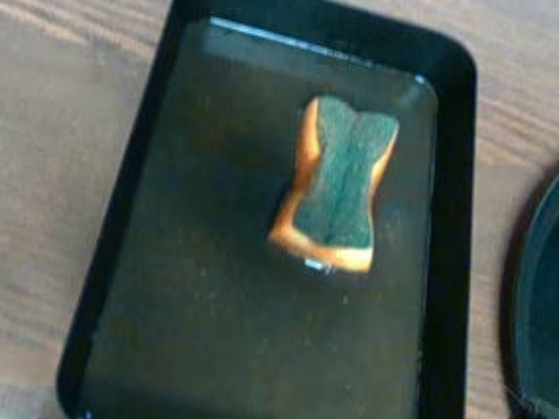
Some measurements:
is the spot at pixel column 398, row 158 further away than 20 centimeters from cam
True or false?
True.
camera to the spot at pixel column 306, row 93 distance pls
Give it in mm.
400
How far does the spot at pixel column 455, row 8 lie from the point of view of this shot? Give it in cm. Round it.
46
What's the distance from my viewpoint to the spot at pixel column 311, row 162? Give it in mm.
351
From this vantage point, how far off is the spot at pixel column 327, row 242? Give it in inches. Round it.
13
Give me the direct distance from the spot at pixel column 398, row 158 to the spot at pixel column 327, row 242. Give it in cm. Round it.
9
